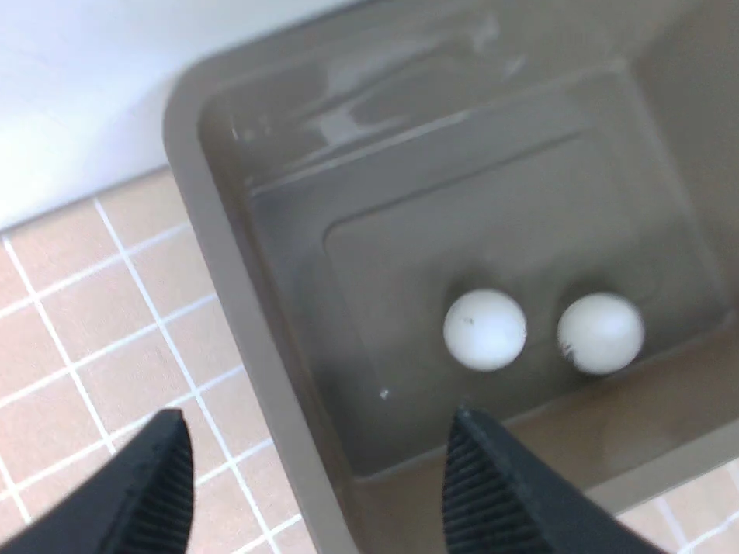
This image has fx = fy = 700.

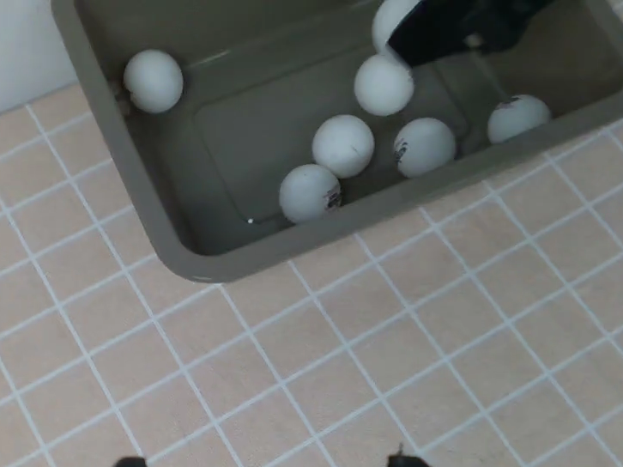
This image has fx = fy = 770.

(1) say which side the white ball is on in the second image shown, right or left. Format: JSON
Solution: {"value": "left"}
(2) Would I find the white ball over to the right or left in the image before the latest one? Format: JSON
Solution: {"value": "right"}
